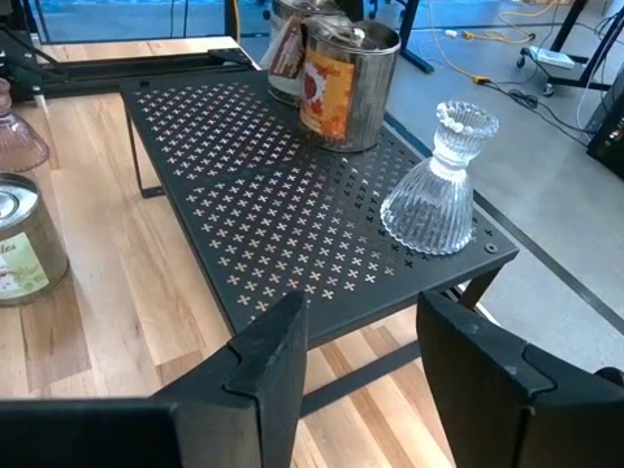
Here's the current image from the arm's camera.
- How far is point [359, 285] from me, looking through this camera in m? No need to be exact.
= 0.26
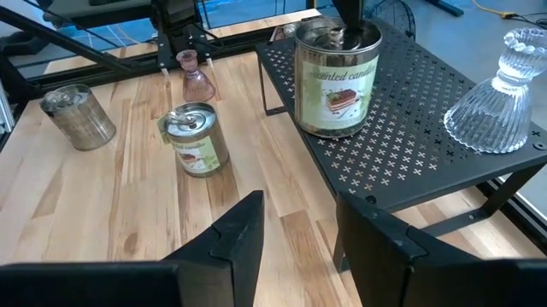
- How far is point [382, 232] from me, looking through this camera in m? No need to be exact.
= 0.07
